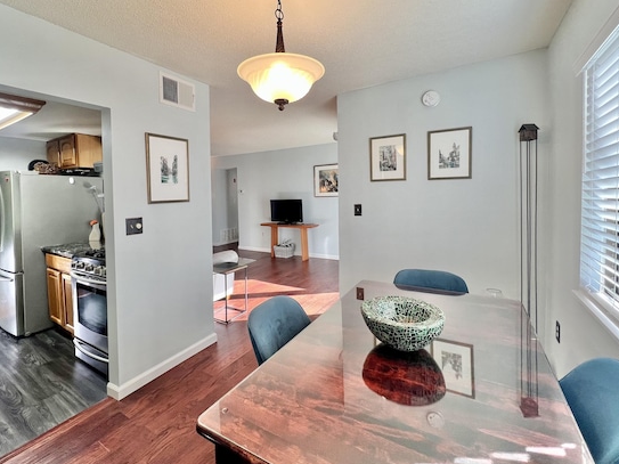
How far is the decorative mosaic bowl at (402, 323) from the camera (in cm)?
108.7
